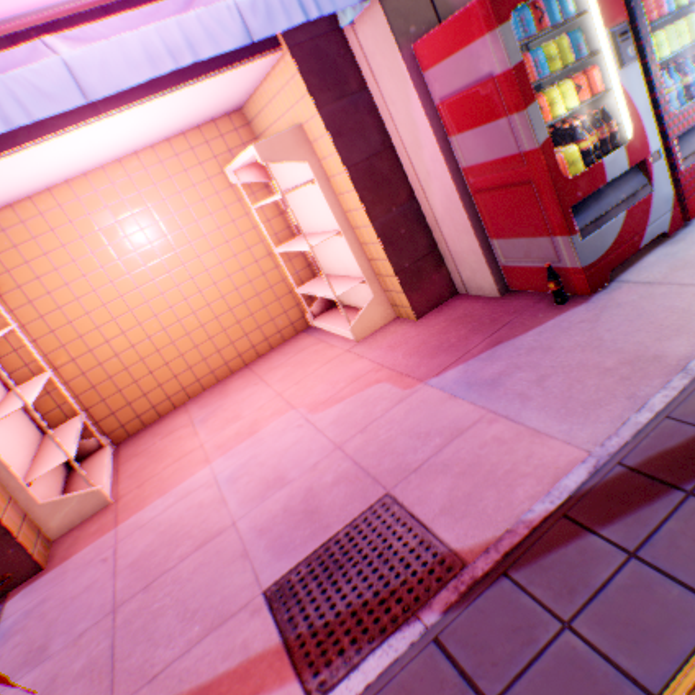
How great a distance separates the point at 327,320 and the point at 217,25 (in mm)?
3297

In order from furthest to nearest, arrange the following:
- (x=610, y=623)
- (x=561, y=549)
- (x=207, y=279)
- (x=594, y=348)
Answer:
(x=207, y=279) > (x=594, y=348) > (x=561, y=549) > (x=610, y=623)

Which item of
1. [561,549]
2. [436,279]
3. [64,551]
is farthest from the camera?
[436,279]

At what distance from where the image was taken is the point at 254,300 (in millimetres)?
6149

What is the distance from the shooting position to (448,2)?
3799mm

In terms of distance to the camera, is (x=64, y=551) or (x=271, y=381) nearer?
(x=64, y=551)

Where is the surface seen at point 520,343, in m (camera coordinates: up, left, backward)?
(0.03, -1.20, -3.51)

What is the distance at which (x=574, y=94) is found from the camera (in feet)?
11.1

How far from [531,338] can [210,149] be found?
4076 mm

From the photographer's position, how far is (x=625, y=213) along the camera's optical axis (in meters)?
3.55

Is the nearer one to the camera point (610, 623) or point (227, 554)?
point (610, 623)

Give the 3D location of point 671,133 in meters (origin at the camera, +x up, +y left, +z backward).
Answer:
(1.60, -2.43, -3.61)

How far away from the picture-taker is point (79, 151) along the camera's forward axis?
172 inches

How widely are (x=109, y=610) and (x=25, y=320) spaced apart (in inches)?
131

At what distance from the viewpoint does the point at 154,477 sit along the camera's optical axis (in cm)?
456

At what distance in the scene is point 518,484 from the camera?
2.37 metres

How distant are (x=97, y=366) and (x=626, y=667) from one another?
539 centimetres

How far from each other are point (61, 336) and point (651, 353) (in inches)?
207

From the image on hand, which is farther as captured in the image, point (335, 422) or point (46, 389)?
point (46, 389)

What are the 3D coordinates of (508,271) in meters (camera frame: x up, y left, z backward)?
(0.64, -1.35, -4.21)

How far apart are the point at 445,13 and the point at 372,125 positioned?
3.32 feet

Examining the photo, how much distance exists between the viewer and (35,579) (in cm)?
398

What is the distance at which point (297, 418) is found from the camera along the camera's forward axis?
4.21m
